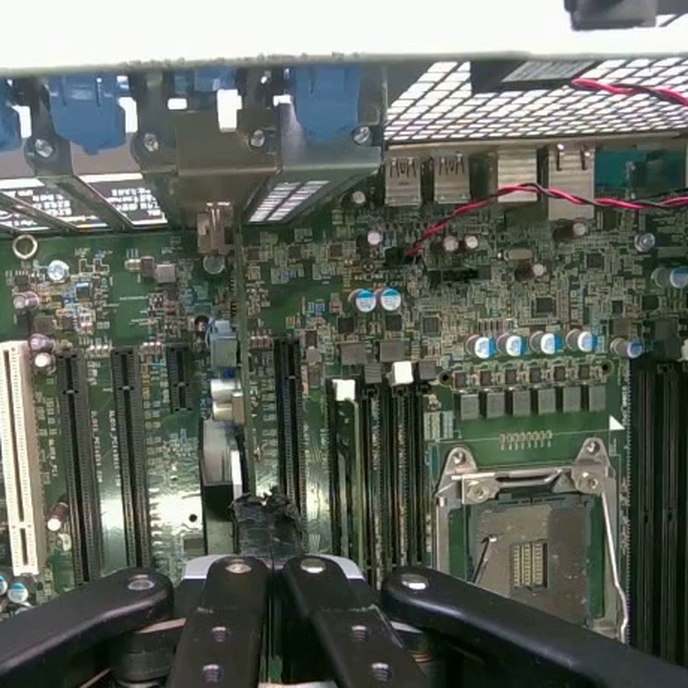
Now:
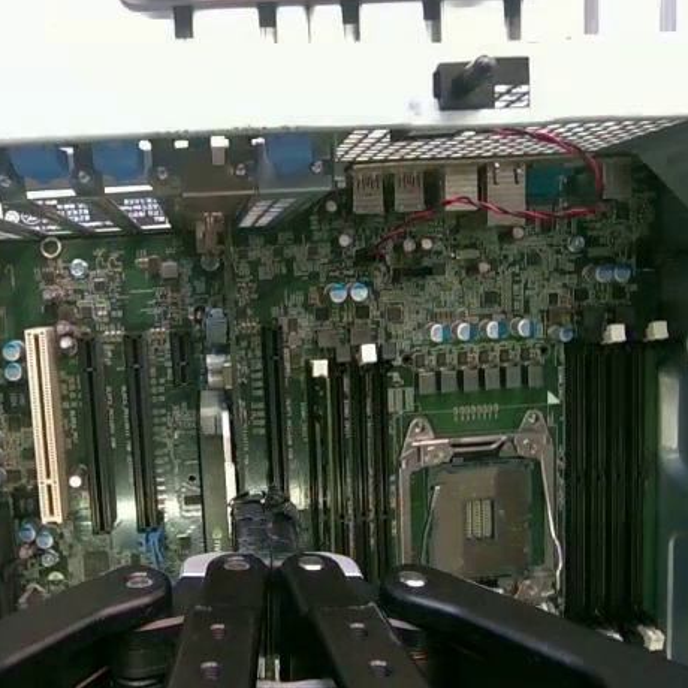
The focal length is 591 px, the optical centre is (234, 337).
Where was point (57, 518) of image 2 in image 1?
[32, 568]
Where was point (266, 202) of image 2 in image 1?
[289, 186]
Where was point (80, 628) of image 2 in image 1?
on the gripper
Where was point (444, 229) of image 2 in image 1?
[490, 225]
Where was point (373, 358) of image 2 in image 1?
[408, 378]
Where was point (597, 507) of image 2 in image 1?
[667, 551]
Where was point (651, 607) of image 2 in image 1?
out of view
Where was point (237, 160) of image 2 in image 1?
[253, 125]
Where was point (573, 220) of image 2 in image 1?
[641, 214]
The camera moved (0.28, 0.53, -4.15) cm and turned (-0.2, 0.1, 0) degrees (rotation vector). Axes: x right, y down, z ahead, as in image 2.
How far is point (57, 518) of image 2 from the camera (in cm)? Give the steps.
In image 1: (32, 568)
Lens distortion: small
Corrected for the turn = (32, 568) rotated by (0.2, -0.1, 0) degrees = (31, 566)
Disparity in y = 566 - 518 = 48 px
Pixels from centre = 566 - 337 = 229 px
Depth = (focal length · move down - pixels from centre · move ahead) / disparity = (591 · 0.53 - 229 · (-4.15)) / 48 = (313.23 - (-950.35)) / 48 = 1263.58 / 48 = 26.3 cm
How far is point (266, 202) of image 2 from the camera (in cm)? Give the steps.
In image 1: (289, 186)
Lens distortion: small
Corrected for the turn = (289, 186) rotated by (0.2, -0.1, 0) degrees = (288, 184)
Disparity in x = 288 - 266 = 22 px
Pixels from centre = 288 - 234 = 54 px
Depth = (focal length · move right - pixels from centre · move ahead) / disparity = (591 · 0.28 - 54 · (-4.15)) / 22 = (165.48 - (-224.1)) / 22 = 389.58 / 22 = 17.7 cm
